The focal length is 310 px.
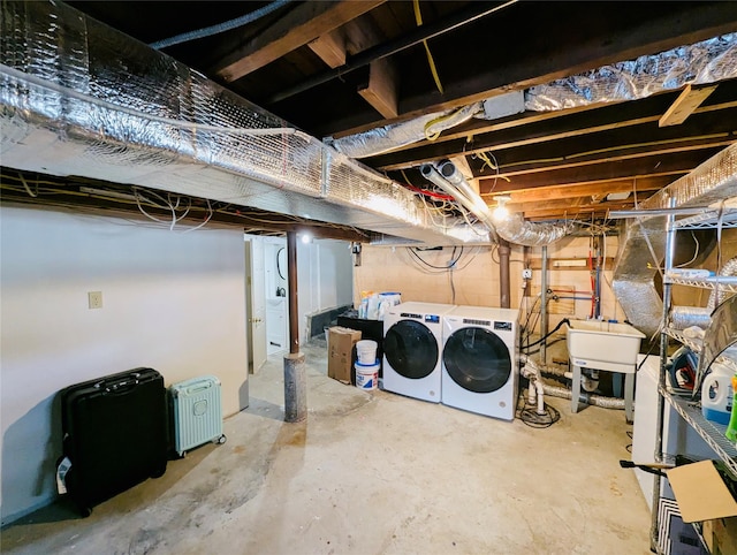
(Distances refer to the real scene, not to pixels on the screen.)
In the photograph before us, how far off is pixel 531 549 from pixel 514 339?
155cm

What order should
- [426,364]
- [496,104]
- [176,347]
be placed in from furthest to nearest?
[426,364] → [176,347] → [496,104]

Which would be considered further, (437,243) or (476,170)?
(437,243)

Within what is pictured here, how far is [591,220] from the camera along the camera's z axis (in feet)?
11.7

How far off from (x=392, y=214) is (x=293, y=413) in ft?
6.84

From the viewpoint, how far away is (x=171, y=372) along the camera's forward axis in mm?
2523

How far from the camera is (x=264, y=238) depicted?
4.70 m

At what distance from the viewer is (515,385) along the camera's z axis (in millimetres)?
2938

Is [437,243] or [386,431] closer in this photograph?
[386,431]

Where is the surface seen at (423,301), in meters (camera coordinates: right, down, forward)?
(0.80, 0.35, 4.60)

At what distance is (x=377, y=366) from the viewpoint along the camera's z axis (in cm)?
368

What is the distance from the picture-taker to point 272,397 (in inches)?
134

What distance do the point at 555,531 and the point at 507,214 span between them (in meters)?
2.13

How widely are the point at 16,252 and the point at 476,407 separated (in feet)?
11.7

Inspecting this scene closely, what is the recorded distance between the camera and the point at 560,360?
3859mm

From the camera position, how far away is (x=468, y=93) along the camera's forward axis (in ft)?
3.24

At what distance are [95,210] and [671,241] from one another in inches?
133

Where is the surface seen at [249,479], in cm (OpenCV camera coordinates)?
(-82, 139, 215)

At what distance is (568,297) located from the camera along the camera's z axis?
3.85m

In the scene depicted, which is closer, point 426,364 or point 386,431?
point 386,431

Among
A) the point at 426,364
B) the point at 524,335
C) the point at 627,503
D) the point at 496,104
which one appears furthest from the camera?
the point at 524,335

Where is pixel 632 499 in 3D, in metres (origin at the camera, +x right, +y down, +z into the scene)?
(1.66, 1.39, 1.97)

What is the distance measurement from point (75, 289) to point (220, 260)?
1.01 meters
